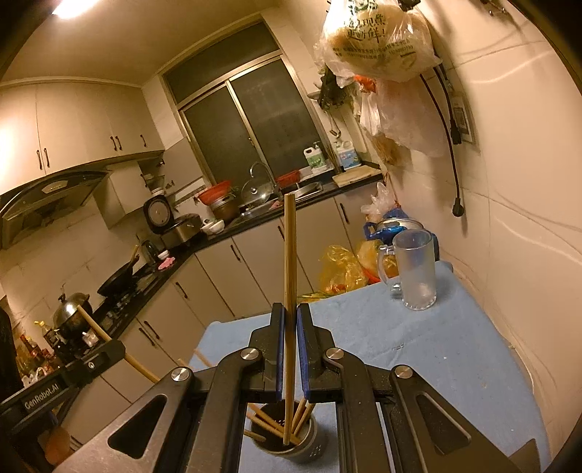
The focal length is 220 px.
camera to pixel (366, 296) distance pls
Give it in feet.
1.6 ft

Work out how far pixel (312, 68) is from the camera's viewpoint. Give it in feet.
4.5 ft

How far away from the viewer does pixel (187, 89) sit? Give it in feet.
5.1 ft

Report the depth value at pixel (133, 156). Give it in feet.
4.5 ft

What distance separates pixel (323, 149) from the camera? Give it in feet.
5.7 ft

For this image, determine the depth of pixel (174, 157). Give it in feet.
5.8 ft

